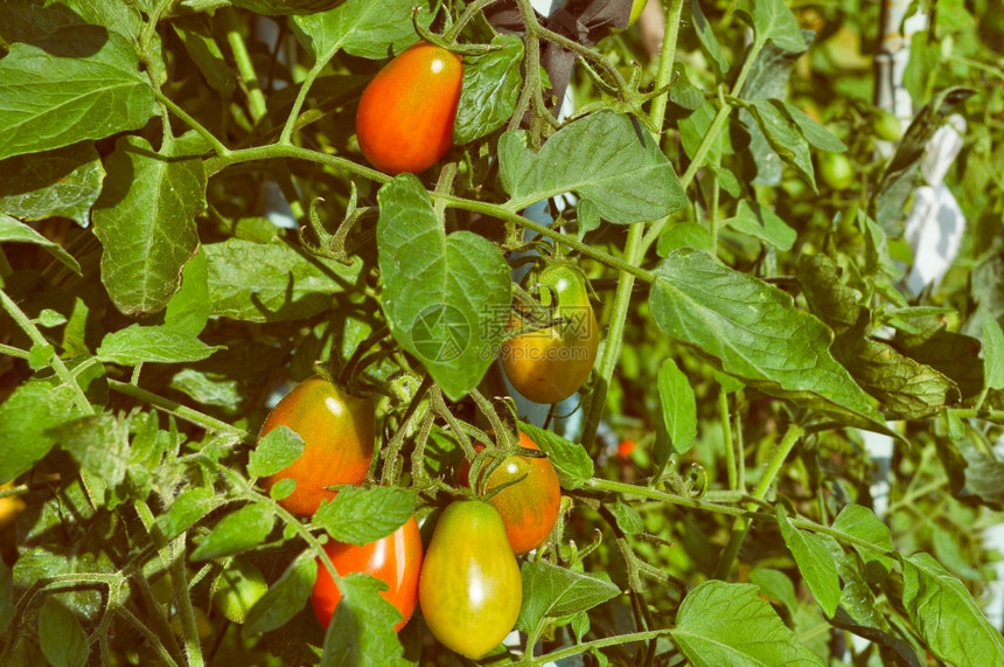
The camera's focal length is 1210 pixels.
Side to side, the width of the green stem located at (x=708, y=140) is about 0.006 m.
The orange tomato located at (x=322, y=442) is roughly 0.038 m across.
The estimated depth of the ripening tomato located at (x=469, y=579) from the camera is 0.387 m.
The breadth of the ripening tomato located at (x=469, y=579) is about 0.033 m.
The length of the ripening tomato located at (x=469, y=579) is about 0.051 m.
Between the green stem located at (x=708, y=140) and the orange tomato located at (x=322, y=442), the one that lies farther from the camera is the green stem.
